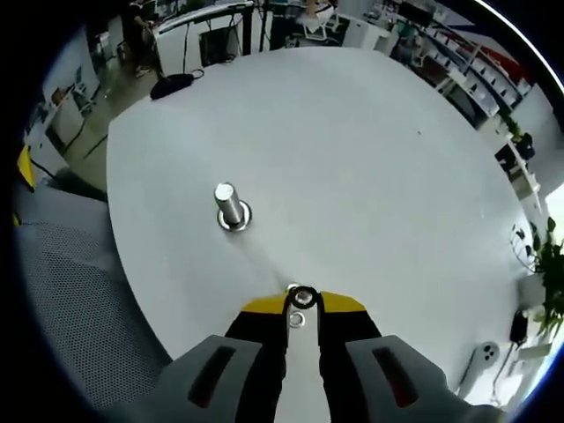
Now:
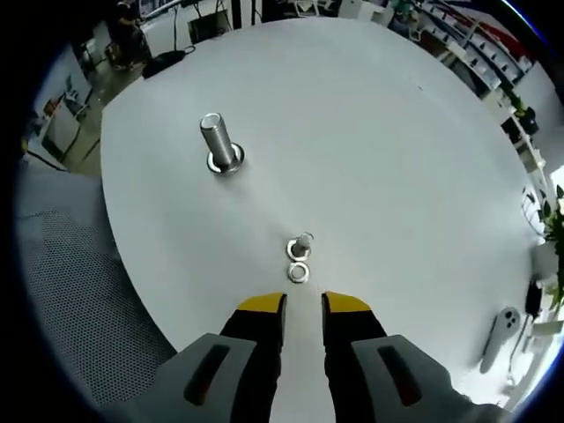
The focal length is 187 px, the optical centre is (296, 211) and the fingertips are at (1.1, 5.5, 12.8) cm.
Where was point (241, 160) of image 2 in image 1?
[249, 220]
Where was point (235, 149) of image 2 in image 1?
[244, 208]
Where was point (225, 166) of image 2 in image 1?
[234, 224]
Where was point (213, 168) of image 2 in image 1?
[223, 224]
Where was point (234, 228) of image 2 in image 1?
[242, 279]
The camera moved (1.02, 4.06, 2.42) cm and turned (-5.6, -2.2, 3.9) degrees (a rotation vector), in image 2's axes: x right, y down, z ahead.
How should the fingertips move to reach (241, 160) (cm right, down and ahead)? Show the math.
In image 1: (249, 220)
Lens distortion: small
Corrected for the turn = (249, 220) rotated by (5.6, 2.2, -3.9) degrees = (257, 205)
Disparity in y = 205 − 160 = 45 px
Pixels from centre = 205 − 211 = -6 px
Depth = (focal length × move down − pixels from centre × move ahead) ÷ disparity = (187 × 4.06 − (-6) × 2.42) ÷ 45 = (759.22 − (-14.52)) ÷ 45 = 773.74 ÷ 45 = 17.2 cm
Right of the camera ≈ -5.4 cm
Down from the camera ≈ -4.9 cm
From the fingertips = (right, down, depth) − fingertips = (-5.4, -4.9, 17.2) − (1.1, 5.5, 12.8) = (-6.5, -10.4, 4.4) cm
If I closed now, would that point be between the fingertips? no
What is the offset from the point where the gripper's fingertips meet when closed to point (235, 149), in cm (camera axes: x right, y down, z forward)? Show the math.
In image 1: (244, 208)
Lens distortion: too large to triangulate
Depth by eye ≈ 16.5 cm
Right of the camera ≈ -5.8 cm
Down from the camera ≈ -5.9 cm
From the fingertips = (right, down, depth) − fingertips = (-5.8, -5.9, 16.5) − (1.1, 5.5, 12.8) = (-6.9, -11.4, 3.7) cm
If I closed now, would that point be between the fingertips? no
